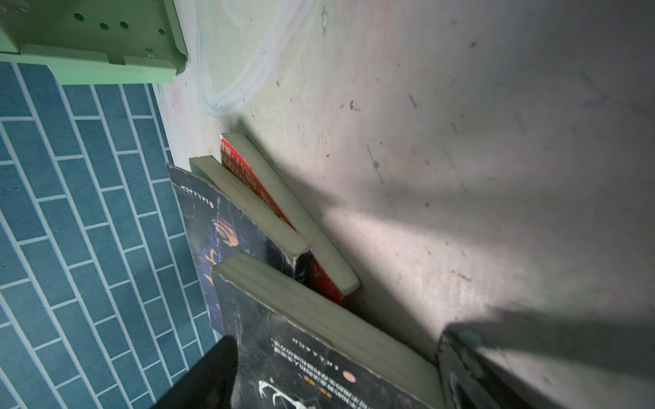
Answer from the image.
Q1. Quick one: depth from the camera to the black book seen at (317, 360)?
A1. 3.7 inches

